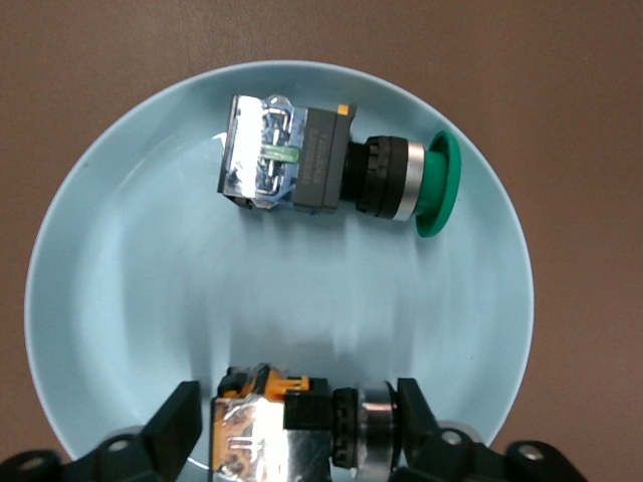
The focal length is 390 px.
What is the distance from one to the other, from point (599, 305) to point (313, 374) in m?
0.130

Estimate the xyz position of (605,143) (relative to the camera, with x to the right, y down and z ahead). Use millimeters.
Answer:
(121, -44, 167)

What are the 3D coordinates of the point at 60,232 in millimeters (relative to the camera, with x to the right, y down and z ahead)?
(-92, -5, 135)

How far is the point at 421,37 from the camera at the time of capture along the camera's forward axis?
0.517 ft

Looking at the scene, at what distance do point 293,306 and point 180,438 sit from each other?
6.1 cm

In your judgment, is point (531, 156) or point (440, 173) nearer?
point (440, 173)

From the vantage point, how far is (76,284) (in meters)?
0.145

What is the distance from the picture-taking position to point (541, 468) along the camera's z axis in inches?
3.68

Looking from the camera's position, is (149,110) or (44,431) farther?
(44,431)

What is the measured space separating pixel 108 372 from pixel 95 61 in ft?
0.395

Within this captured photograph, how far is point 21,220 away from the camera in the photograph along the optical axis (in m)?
0.149

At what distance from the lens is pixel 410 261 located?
0.160m

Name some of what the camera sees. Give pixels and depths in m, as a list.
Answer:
- orange switch [272,427]: 0.128 m
- light blue plate [132,302]: 0.152 m

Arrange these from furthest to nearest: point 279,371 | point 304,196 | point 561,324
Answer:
point 561,324, point 279,371, point 304,196

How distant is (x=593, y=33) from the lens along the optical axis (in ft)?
0.535

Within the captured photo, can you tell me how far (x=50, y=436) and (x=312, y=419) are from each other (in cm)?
11.2

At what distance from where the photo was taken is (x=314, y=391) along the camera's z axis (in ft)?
0.446

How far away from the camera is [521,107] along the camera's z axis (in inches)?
6.41
